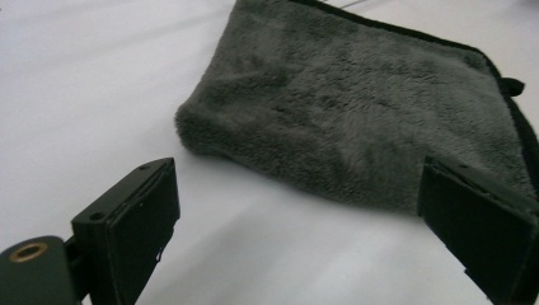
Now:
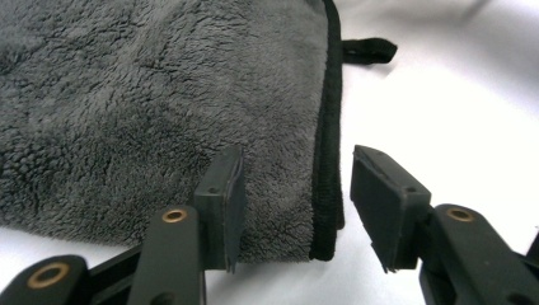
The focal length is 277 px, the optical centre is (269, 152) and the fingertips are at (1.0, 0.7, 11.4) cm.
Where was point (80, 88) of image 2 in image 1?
[336, 104]
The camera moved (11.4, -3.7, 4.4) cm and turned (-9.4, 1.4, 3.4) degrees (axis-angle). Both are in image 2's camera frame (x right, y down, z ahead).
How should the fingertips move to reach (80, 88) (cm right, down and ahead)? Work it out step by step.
In image 1: (336, 104)
Lens distortion: small
With the camera's turn undone = (336, 104) rotated by (9.4, -1.4, -3.4) degrees = (327, 52)
Shift in x = 327 - 80 = 247 px
Pixels from centre = 327 - 269 = 58 px
Depth = (focal length × move right - pixels from centre × move ahead) / shift = (277 × 11.4 - 58 × 4.4) / 247 = (3157.8 - 255.2) / 247 = 2902.6 / 247 = 11.8 cm
Right of the camera ≈ -8.2 cm
Down from the camera ≈ -2.8 cm
From the fingertips = (right, down, depth) - fingertips = (-8.2, -2.8, 11.8) - (1.0, 0.7, 11.4) = (-9.2, -3.5, 0.4) cm
Between the fingers? no
